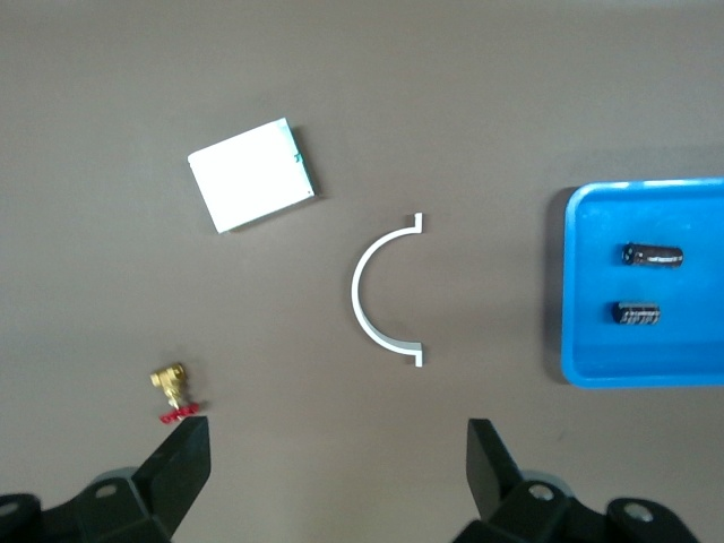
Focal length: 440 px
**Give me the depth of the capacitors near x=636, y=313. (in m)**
0.55 m

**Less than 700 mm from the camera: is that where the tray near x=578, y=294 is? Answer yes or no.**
yes

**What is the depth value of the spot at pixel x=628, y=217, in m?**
0.56 m

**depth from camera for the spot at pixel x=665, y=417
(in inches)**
24 in

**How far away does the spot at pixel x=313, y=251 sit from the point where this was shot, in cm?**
58 cm

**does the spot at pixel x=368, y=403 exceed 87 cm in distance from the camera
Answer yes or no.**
no

